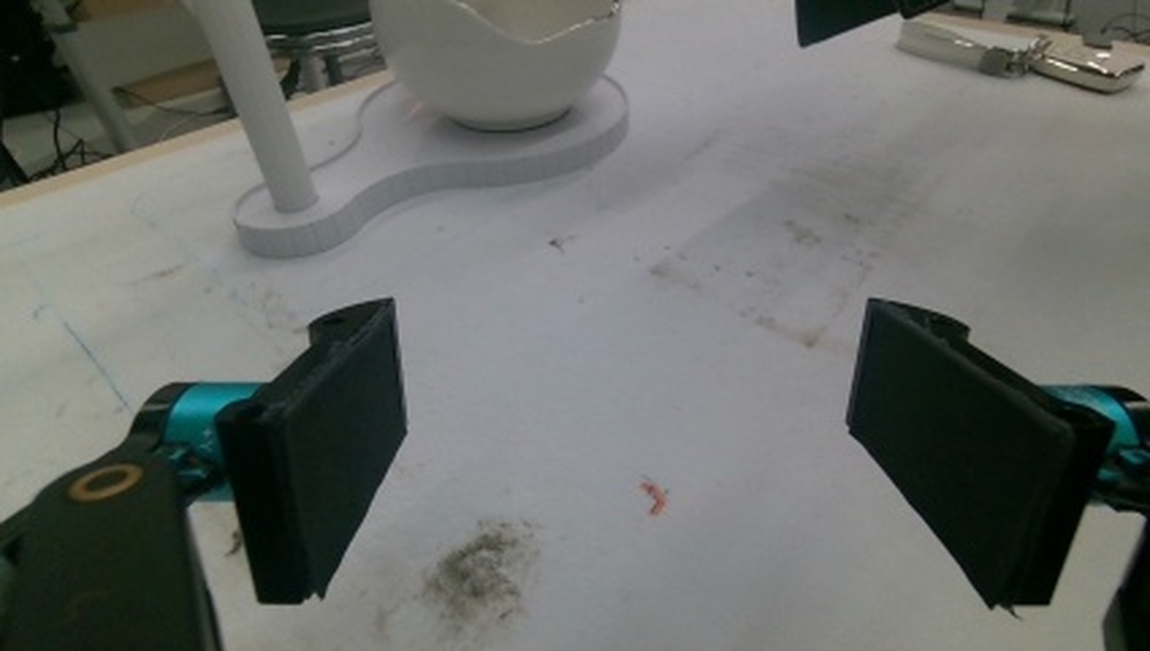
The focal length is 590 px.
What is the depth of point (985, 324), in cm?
22.9
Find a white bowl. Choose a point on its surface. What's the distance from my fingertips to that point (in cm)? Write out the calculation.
Where the fingertips would meet: at (625, 364), depth ≈ 11.4 cm
White bowl: at (497, 61), depth ≈ 28.4 cm
Forward = object depth − fingertip depth = 28.4 − 11.4 = 17.0 cm
Right of the fingertips ≈ -4.7 cm
Down from the fingertips ≈ -13.6 cm
Straight-line distance = √(forward² + right² + down²) = √(17.0² + (-4.7)² + (-13.6)²) = 22.3 cm
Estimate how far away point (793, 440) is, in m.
0.189
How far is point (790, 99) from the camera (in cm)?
40.2
